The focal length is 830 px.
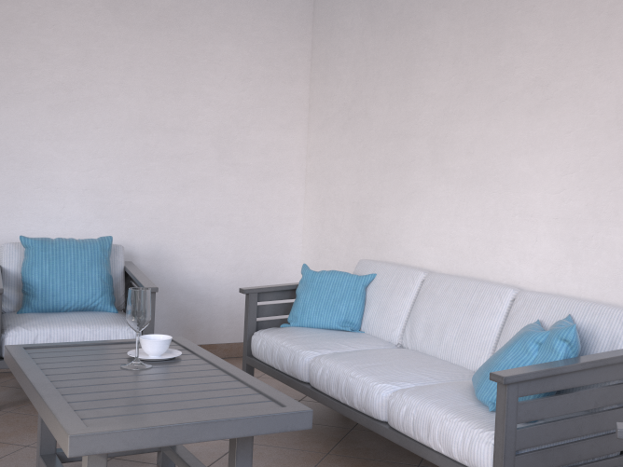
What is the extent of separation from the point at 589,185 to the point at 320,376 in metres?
1.41

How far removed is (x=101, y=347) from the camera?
339 centimetres

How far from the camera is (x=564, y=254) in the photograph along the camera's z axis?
11.3 feet

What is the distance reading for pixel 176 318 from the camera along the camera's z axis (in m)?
5.33

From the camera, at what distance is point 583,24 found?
336cm

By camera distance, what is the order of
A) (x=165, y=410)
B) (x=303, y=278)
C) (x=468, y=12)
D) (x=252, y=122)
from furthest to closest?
(x=252, y=122), (x=303, y=278), (x=468, y=12), (x=165, y=410)

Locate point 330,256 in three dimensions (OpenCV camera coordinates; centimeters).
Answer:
(12, 15, 532)

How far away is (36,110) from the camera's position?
16.0 ft

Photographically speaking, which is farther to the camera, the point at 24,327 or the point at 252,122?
the point at 252,122

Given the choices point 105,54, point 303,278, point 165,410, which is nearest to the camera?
point 165,410

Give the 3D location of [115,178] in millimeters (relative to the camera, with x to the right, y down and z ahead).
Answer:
(-1183, -335, 5096)

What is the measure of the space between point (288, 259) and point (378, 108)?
135 cm

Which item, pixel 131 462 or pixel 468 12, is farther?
pixel 468 12

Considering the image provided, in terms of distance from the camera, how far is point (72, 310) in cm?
454

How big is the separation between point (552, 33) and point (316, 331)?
185 cm

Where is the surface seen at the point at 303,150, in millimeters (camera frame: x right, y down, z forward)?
(-53, -567, 5643)

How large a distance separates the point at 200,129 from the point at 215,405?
3.02 metres

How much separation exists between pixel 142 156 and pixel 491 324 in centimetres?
261

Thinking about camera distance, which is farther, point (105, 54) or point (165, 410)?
point (105, 54)

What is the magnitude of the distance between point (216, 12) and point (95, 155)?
119 centimetres

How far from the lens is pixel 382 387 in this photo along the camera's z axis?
325 centimetres

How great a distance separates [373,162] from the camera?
4859mm

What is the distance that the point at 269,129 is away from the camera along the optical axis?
552 centimetres
